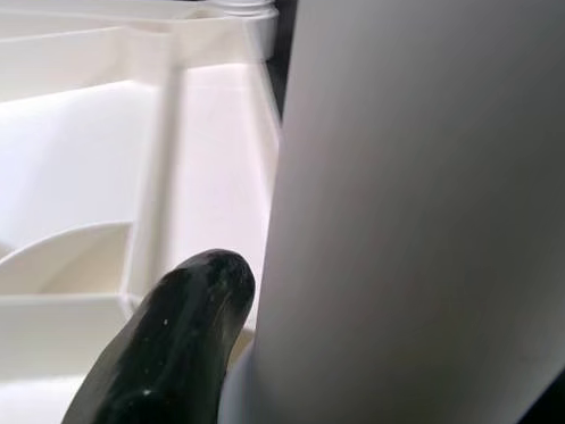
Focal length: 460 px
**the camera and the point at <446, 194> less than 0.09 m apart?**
Yes.

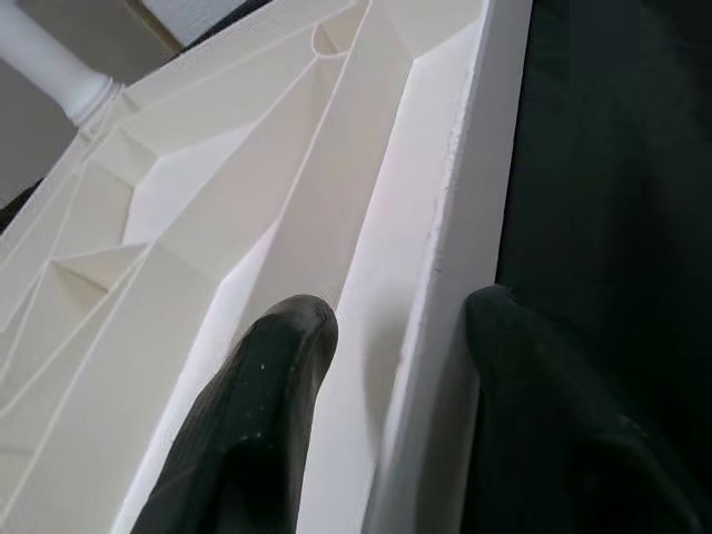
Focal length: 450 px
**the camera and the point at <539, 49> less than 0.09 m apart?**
No.

